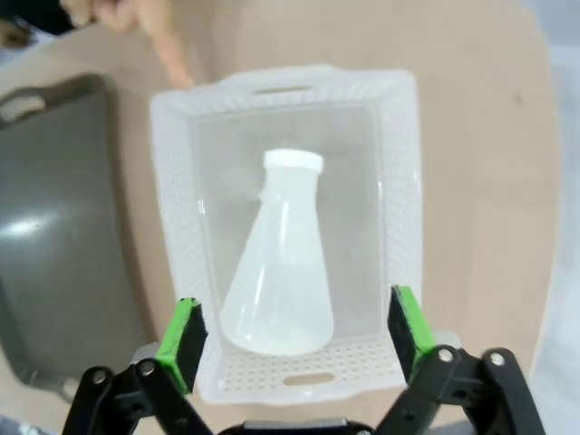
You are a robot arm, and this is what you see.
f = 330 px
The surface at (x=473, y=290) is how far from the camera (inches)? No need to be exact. It's roughly 13 inches from the lens.
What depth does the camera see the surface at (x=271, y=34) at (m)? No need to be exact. Depth: 0.32 metres.
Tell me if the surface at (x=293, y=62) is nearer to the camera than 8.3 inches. no
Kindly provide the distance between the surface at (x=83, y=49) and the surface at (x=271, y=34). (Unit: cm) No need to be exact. roughly 23 centimetres
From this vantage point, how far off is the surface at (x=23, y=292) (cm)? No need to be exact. Depth: 36 centimetres.
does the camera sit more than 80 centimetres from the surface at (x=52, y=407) no
